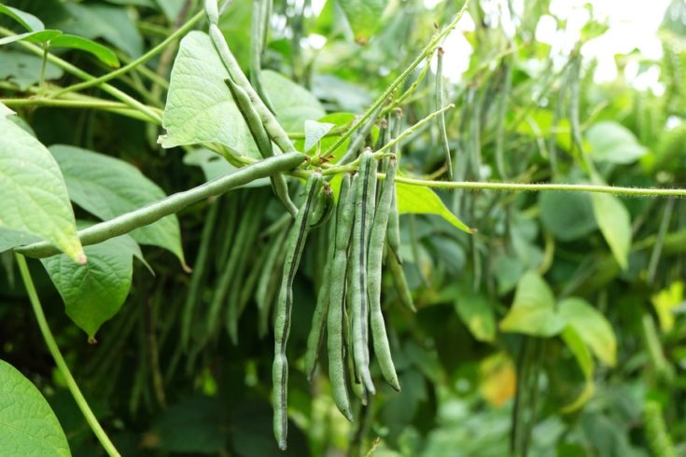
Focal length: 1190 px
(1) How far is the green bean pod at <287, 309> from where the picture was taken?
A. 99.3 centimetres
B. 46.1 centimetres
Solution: B
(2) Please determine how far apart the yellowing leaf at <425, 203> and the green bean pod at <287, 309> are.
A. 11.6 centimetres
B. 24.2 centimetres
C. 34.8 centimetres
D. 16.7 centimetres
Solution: A
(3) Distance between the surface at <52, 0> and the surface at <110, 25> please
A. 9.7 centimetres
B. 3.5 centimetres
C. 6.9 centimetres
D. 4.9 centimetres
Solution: B
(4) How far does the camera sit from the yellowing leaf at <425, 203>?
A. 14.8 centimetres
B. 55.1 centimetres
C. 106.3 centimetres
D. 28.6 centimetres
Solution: B
